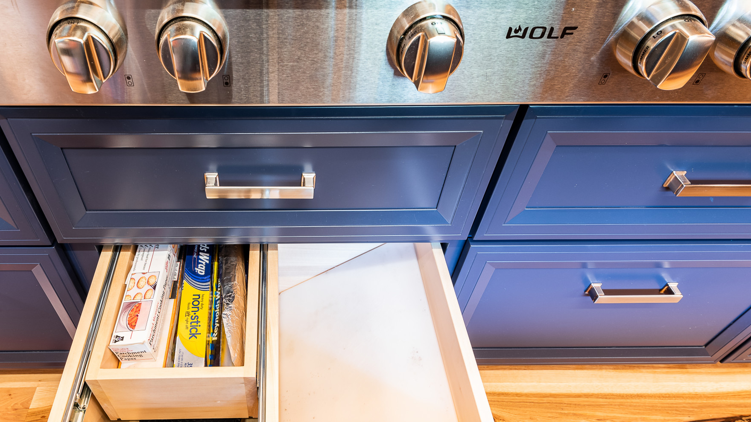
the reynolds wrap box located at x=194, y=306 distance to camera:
774 millimetres
